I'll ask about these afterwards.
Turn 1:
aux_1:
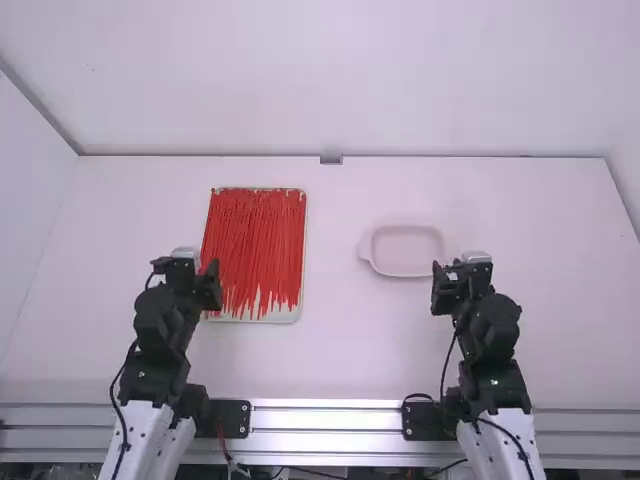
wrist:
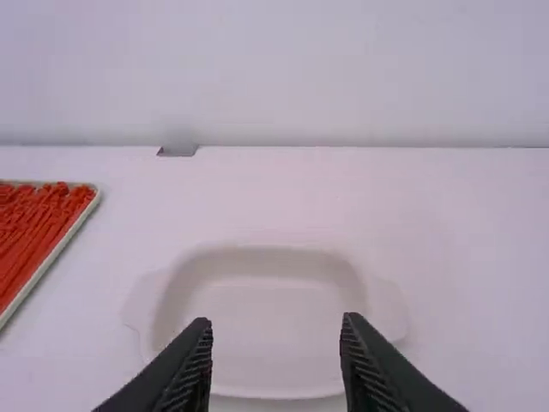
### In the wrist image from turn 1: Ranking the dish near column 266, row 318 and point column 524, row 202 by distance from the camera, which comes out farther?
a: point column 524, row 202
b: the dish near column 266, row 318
a: point column 524, row 202

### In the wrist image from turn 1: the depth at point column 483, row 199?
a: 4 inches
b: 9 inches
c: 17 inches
c: 17 inches

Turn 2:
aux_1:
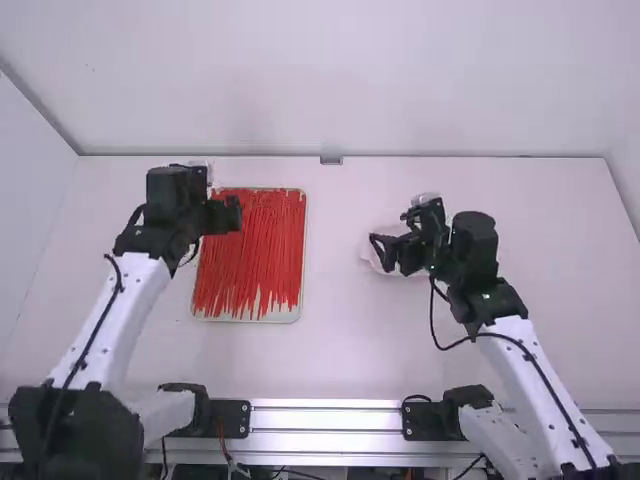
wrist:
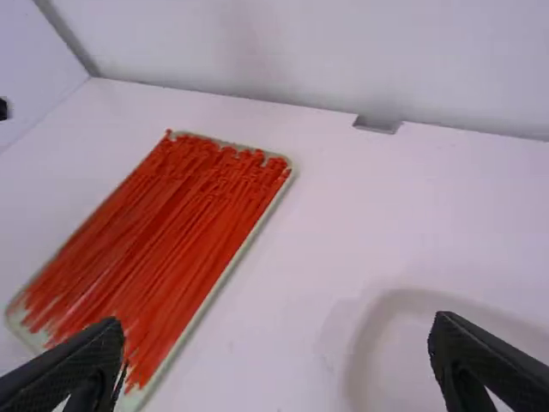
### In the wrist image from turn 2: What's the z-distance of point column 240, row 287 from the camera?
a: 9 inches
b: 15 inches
b: 15 inches

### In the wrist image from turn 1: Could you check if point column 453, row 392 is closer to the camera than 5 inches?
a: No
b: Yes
a: No

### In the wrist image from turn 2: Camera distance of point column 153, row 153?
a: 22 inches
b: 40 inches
a: 22 inches

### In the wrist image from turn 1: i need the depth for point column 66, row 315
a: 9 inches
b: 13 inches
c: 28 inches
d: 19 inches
b: 13 inches

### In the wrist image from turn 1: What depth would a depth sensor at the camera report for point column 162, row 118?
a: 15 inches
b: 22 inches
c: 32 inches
b: 22 inches

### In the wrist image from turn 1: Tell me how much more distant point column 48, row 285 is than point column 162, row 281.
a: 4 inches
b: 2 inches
b: 2 inches

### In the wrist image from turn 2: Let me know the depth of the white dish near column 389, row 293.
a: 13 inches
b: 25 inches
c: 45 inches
a: 13 inches

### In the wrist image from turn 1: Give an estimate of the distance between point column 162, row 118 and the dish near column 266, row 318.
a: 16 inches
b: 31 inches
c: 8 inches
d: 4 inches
a: 16 inches

